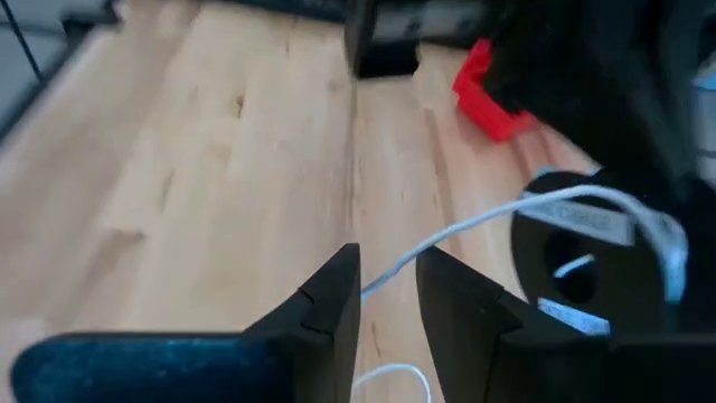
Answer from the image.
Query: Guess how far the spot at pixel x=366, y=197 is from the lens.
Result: 0.358 metres
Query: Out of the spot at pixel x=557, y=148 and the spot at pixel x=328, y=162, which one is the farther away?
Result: The spot at pixel x=557, y=148
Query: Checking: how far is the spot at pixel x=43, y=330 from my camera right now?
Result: 0.236 metres
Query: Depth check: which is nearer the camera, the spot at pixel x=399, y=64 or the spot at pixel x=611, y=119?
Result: The spot at pixel x=611, y=119
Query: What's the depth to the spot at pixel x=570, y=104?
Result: 0.129 metres
